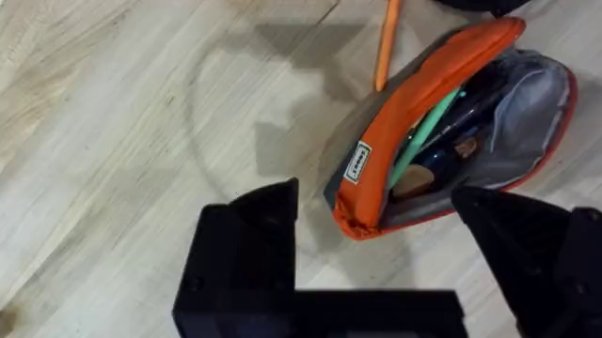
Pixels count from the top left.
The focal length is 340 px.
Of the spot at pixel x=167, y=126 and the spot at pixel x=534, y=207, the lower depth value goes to the spot at pixel x=534, y=207.
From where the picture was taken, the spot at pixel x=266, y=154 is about 35.2 cm away.
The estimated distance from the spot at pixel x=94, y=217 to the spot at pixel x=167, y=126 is 13.1 cm.
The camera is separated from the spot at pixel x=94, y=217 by 36.9 cm.
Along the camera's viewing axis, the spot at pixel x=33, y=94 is 34.1 cm out.
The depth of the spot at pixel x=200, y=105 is 34.2 cm.
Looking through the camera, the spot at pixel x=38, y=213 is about 36.8 cm away.
